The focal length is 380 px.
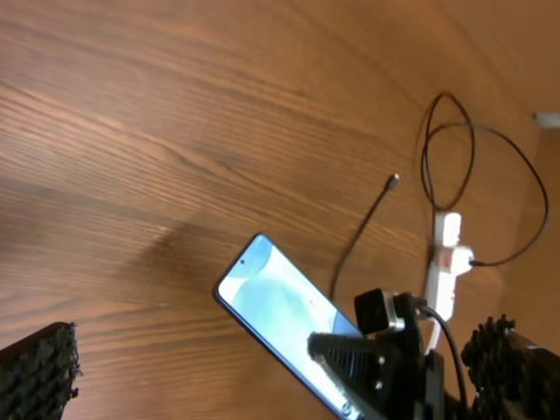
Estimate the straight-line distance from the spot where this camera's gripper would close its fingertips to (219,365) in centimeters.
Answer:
38.5

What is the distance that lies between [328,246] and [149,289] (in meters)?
0.256

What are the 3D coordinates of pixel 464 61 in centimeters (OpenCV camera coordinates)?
(34.0, -27.4, 70.9)

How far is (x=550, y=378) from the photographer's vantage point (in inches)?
2.83

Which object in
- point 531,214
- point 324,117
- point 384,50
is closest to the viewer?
point 324,117

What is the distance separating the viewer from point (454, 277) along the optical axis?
0.721 metres

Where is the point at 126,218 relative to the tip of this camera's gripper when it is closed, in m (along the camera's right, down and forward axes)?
(-0.141, -0.026, 0.260)

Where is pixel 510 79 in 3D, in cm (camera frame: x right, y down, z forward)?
(48.3, -27.3, 81.1)

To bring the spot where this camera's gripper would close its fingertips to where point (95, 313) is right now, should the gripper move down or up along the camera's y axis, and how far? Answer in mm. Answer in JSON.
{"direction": "down", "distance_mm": 63}

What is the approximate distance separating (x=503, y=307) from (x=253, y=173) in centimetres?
82.0

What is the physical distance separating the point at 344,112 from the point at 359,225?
168 millimetres

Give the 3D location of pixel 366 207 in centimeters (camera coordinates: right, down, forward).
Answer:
(13.1, -0.4, 58.0)

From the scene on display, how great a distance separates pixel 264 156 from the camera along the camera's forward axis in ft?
1.472

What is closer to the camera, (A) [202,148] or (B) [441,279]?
(A) [202,148]

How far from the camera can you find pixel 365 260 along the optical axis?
1.948ft

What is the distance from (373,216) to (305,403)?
0.964 feet

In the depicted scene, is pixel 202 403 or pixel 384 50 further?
pixel 384 50

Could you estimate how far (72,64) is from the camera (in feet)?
1.023

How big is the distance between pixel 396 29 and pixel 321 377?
0.509 metres

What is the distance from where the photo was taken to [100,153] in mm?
334

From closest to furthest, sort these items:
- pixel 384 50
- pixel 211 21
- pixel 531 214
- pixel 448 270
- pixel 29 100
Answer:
pixel 29 100 < pixel 211 21 < pixel 384 50 < pixel 448 270 < pixel 531 214

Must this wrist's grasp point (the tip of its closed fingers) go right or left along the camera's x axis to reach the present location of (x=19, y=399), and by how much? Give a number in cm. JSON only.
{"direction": "left", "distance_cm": 3.8}

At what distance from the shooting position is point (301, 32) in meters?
0.463

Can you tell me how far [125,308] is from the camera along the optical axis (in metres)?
0.365

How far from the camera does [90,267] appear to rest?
0.340 m

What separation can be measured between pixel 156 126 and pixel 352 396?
0.964ft

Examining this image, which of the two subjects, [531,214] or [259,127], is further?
[531,214]
